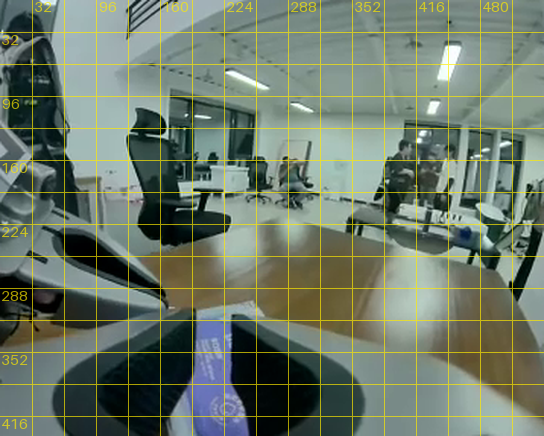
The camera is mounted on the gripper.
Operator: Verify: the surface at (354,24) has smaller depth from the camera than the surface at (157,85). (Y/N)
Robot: Y
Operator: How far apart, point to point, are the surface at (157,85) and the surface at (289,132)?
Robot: Approximately 3.75 m
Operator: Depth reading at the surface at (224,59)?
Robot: Approximately 3.31 m
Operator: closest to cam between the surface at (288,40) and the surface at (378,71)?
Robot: The surface at (288,40)
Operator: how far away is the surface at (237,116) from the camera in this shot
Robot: Approximately 5.57 m
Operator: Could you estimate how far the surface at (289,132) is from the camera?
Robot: Approximately 6.27 m
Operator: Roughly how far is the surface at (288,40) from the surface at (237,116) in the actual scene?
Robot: Approximately 3.16 m
